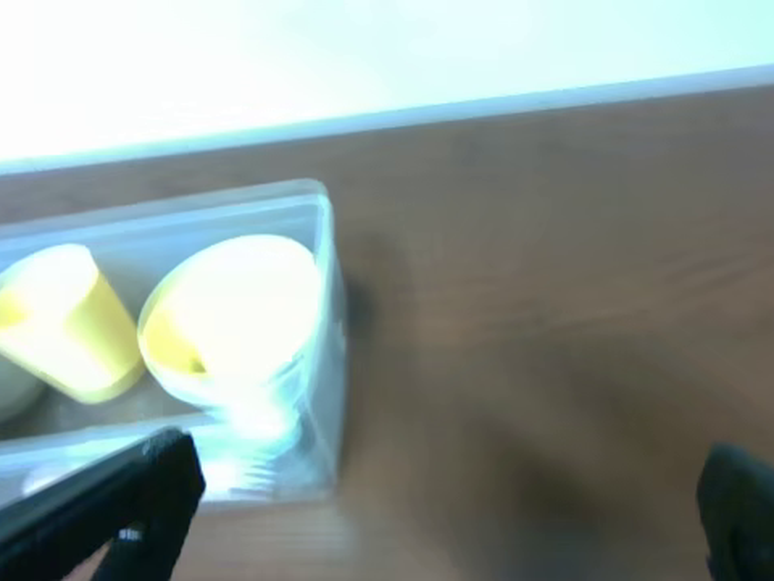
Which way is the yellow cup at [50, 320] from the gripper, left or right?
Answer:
left
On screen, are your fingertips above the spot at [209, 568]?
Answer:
yes
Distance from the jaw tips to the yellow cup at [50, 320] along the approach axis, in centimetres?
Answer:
~21 cm
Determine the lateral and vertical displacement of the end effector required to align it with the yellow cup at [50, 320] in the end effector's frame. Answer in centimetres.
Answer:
24 cm to the left, then 8 cm down
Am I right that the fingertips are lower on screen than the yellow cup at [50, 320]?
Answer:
yes
